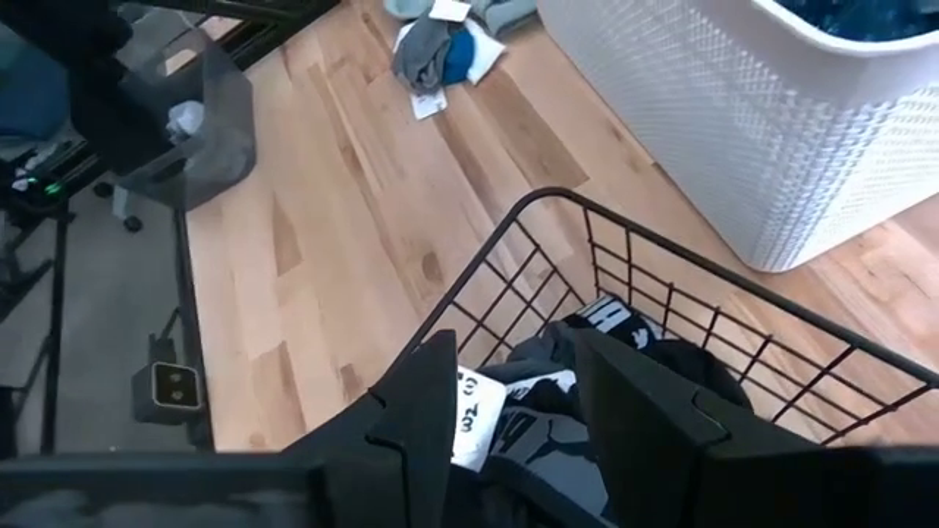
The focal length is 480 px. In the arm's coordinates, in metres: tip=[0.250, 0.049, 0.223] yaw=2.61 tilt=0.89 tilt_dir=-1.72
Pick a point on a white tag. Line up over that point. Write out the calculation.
White tag: pixel (480, 393)
Where the gripper would land: (649, 437)
Error right in the image ≈ -0.071 m
Error up in the image ≈ 0.015 m
Image right, in the arm's axes = (cos(yaw), sin(yaw)) = (cos(2.61), sin(2.61)) = (-0.862, 0.507)
Image up, in the arm's axes = (-sin(yaw), cos(yaw)) = (-0.507, -0.862)
Move = error right * image right + error up * image up = -0.071 * (-0.862, 0.507) + 0.015 * (-0.507, -0.862) = (0.054, -0.049) m
Goal = tip + move = (0.250, 0.049) + (0.054, -0.049) = (0.304, 0.000) m
Distance to move = sqrt(0.054^2 + (-0.049)^2) = 0.073 m
Lined up before the move (within 0.02 m)? 0.073 >= 0.02, so no
